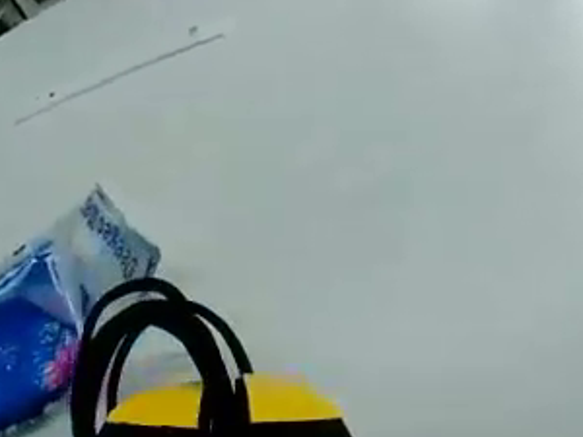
Q1. Guess how far the spot at (113, 113) is from the lens. [centimeters]
A1. 35.8

Q2. Could you check if the spot at (377, 101) is closer to the camera than 12 centimeters? Answer yes or no.
A2. No.

Q3. Can you tell if the spot at (377, 261) is closer to the camera than the spot at (288, 406)? Answer yes or no.
A3. No.

Q4. The spot at (445, 232) or the spot at (321, 59): which one is nearer the camera?
A4. spot at (445, 232)

Q5. What's the range from the camera to the spot at (76, 239) in centimeters?
A5. 24.8

